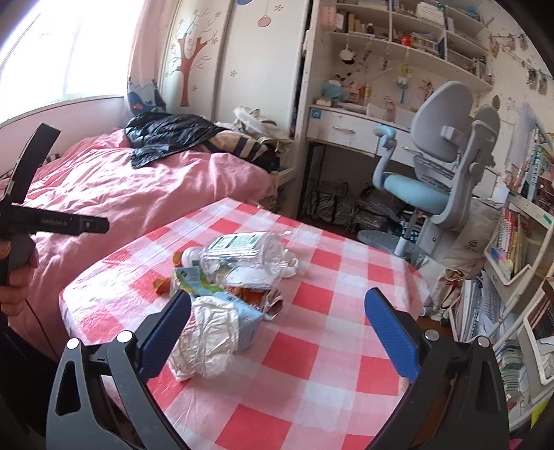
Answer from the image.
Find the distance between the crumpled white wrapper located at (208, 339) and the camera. 172 millimetres
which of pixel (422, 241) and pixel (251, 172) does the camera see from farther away pixel (422, 241)
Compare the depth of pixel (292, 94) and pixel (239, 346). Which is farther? pixel (292, 94)
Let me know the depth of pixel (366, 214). 1402 millimetres
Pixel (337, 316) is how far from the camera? 282 millimetres
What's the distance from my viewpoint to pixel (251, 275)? 251 millimetres
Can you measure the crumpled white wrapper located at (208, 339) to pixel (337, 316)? 188 millimetres
